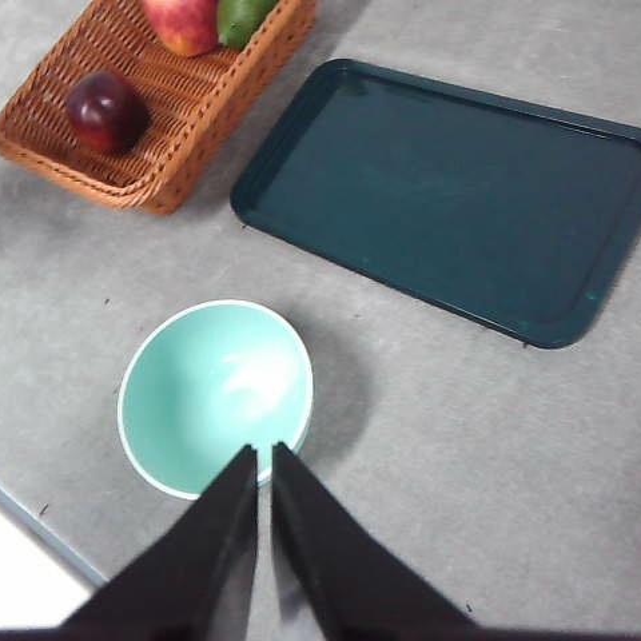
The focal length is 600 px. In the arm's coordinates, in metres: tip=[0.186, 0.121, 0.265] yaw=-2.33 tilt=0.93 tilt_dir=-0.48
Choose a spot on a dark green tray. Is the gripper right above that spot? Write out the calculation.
Dark green tray: at (452, 194)
Where the gripper would land: (413, 587)
Offset right in the picture ≈ 0.055 m
Offset up in the picture ≈ 0.245 m
Picture right, in the arm's axes = (cos(yaw), sin(yaw)) = (cos(-2.33), sin(-2.33)) = (-0.688, -0.725)
Picture up, in the arm's axes = (-sin(yaw), cos(yaw)) = (0.725, -0.688)
Move = offset right * picture right + offset up * picture up = 0.055 * (-0.688, -0.725) + 0.245 * (0.725, -0.688) = (0.140, -0.208) m
Goal = tip + move = (0.186, 0.121) + (0.140, -0.208) = (0.326, -0.087) m
Distance to move = sqrt(0.140^2 + (-0.208)^2) = 0.251 m
Lined up (within 0.02 m)? 0.251 >= 0.02, so no
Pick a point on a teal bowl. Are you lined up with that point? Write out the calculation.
Teal bowl: at (215, 394)
Where the gripper would land: (413, 587)
Offset right in the picture ≈ -0.116 m
Offset up in the picture ≈ 0.119 m
Picture right, in the arm's axes = (cos(yaw), sin(yaw)) = (cos(-2.33), sin(-2.33)) = (-0.688, -0.725)
Picture up, in the arm's axes = (-sin(yaw), cos(yaw)) = (0.725, -0.688)
Move = offset right * picture right + offset up * picture up = -0.116 * (-0.688, -0.725) + 0.119 * (0.725, -0.688) = (0.166, 0.002) m
Goal = tip + move = (0.186, 0.121) + (0.166, 0.002) = (0.352, 0.123) m
Distance to move = sqrt(0.166^2 + 0.002^2) = 0.166 m
Lined up (within 0.02 m)? 0.166 >= 0.02, so no
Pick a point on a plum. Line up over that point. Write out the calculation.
Plum: at (107, 110)
Where the gripper would land: (413, 587)
Offset right in the picture ≈ -0.195 m
Offset up in the picture ≈ 0.350 m
Picture right, in the arm's axes = (cos(yaw), sin(yaw)) = (cos(-2.33), sin(-2.33)) = (-0.688, -0.725)
Picture up, in the arm's axes = (-sin(yaw), cos(yaw)) = (0.725, -0.688)
Move = offset right * picture right + offset up * picture up = -0.195 * (-0.688, -0.725) + 0.350 * (0.725, -0.688) = (0.388, -0.099) m
Goal = tip + move = (0.186, 0.121) + (0.388, -0.099) = (0.574, 0.022) m
Distance to move = sqrt(0.388^2 + (-0.099)^2) = 0.400 m
Lined up before the move (within 0.02 m)? 0.400 >= 0.02, so no
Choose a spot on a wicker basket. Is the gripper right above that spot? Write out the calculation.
Wicker basket: at (163, 175)
Where the gripper would land: (413, 587)
Offset right in the picture ≈ -0.135 m
Offset up in the picture ≈ 0.263 m
Picture right, in the arm's axes = (cos(yaw), sin(yaw)) = (cos(-2.33), sin(-2.33)) = (-0.688, -0.725)
Picture up, in the arm's axes = (-sin(yaw), cos(yaw)) = (0.725, -0.688)
Move = offset right * picture right + offset up * picture up = -0.135 * (-0.688, -0.725) + 0.263 * (0.725, -0.688) = (0.284, -0.083) m
Goal = tip + move = (0.186, 0.121) + (0.284, -0.083) = (0.470, 0.038) m
Distance to move = sqrt(0.284^2 + (-0.083)^2) = 0.296 m
Lined up (within 0.02 m)? 0.296 >= 0.02, so no
